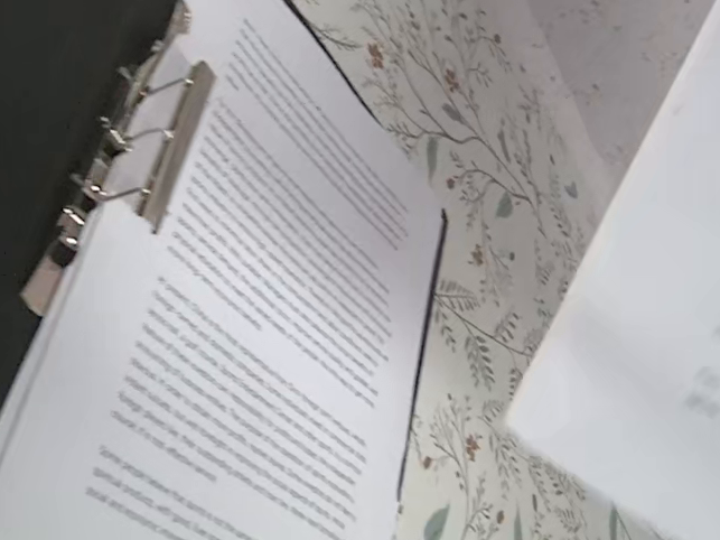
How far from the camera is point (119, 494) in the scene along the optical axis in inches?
9.24

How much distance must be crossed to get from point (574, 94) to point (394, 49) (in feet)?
0.94

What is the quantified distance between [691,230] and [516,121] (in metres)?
0.38

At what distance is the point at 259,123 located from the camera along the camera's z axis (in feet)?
1.07

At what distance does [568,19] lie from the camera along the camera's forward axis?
0.64 metres

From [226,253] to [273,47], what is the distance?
0.10 m

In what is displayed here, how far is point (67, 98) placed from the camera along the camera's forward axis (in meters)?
0.24

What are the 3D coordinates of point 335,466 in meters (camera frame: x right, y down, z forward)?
(-0.014, 0.082, 0.337)

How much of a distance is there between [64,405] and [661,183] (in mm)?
180

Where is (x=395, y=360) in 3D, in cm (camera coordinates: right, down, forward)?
(1.3, 4.3, 39.2)

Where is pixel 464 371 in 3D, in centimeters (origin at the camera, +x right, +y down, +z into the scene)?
(5.3, 5.5, 45.8)

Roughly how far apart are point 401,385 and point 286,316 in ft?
0.30

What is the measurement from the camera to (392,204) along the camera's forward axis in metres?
0.41

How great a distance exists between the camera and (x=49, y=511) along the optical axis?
21.2cm

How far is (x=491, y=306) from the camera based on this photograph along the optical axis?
504mm

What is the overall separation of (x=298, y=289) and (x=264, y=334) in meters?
0.03

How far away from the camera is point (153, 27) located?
0.28m

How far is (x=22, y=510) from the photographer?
0.20m
